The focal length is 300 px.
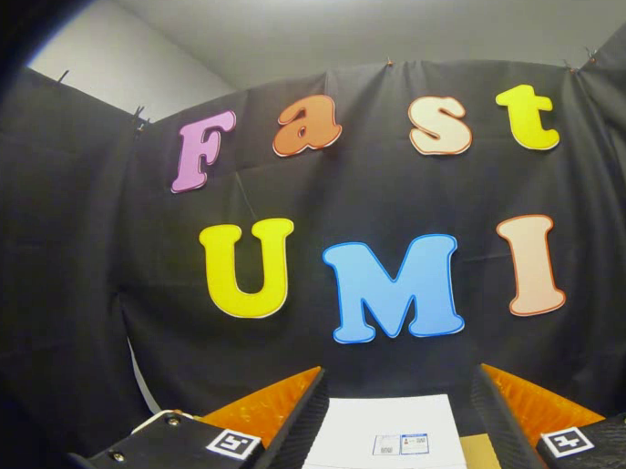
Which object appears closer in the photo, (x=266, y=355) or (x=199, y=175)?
(x=266, y=355)

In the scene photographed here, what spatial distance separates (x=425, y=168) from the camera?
0.731m

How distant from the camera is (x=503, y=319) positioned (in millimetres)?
591

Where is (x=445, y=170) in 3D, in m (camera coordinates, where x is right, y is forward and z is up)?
(0.336, 0.714, 0.199)

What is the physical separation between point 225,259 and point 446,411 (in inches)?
28.48

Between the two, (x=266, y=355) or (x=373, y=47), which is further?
(x=373, y=47)

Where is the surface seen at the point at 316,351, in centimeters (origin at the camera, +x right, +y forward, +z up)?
(-0.6, 73.6, -35.1)

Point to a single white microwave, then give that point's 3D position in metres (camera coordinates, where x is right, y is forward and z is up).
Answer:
(384,460), at (0.068, 0.304, -0.372)

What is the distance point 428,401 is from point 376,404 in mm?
105

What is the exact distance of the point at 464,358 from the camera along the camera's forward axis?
23.90 inches

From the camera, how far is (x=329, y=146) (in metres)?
0.833

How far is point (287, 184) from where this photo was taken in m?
0.852

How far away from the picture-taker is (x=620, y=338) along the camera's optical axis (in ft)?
1.329

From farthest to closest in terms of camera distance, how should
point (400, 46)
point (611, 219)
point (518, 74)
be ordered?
point (400, 46) → point (518, 74) → point (611, 219)

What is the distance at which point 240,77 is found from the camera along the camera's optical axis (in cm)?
239.7

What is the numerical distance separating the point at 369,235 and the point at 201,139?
29.36 inches

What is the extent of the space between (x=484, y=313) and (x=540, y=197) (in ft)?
1.284

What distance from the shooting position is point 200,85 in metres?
2.097
